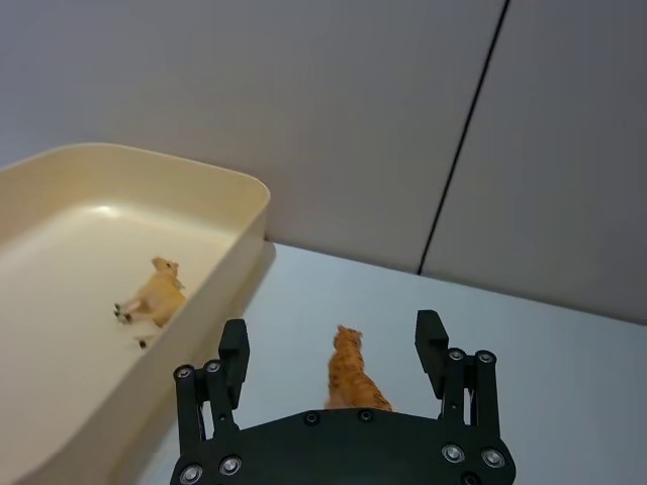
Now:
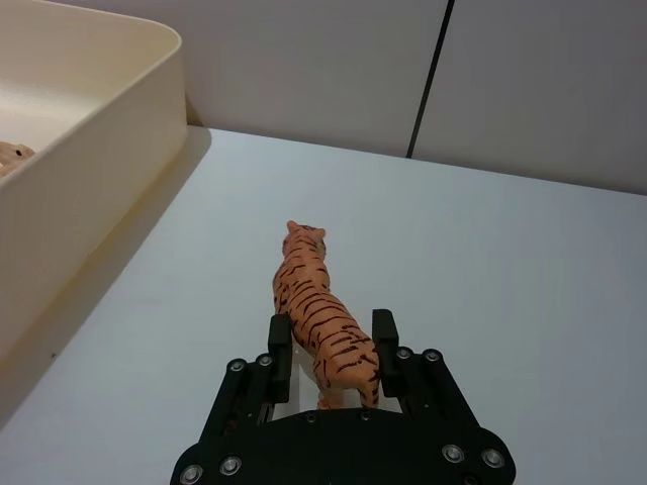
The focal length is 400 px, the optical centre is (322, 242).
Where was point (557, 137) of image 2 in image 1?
[529, 269]
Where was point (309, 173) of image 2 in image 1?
[348, 283]
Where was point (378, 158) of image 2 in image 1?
[398, 274]
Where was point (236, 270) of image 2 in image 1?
[299, 353]
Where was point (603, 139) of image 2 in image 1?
[561, 273]
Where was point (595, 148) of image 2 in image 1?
[557, 278]
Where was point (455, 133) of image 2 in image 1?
[455, 260]
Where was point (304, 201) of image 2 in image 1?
[345, 305]
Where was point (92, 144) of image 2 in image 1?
[224, 269]
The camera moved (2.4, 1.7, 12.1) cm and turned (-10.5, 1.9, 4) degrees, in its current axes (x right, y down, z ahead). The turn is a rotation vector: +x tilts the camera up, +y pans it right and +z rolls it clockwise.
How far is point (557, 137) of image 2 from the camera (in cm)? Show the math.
In image 1: (529, 269)
Lens distortion: small
With the camera's turn undone = (529, 269) rotated by (10.5, -1.9, -4) degrees = (513, 182)
Disparity in y = 182 − 137 = 45 px
Pixels from centre = 182 − 242 = -60 px
Depth = (focal length × move down − pixels from centre × move ahead) ÷ disparity = (400 × 1.7 − (-60) × 12.1) ÷ 45 = (680 − (-726)) ÷ 45 = 1406 ÷ 45 = 31.2 cm
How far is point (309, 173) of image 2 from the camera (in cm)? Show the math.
In image 1: (348, 283)
Lens distortion: small
With the camera's turn undone = (348, 283) rotated by (10.5, -1.9, -4) degrees = (335, 208)
Disparity in y = 208 − 173 = 35 px
Pixels from centre = 208 − 242 = -34 px
Depth = (focal length × move down − pixels from centre × move ahead) ÷ disparity = (400 × 1.7 − (-34) × 12.1) ÷ 35 = (680 − (-411.4)) ÷ 35 = 1091.4 ÷ 35 = 31.2 cm
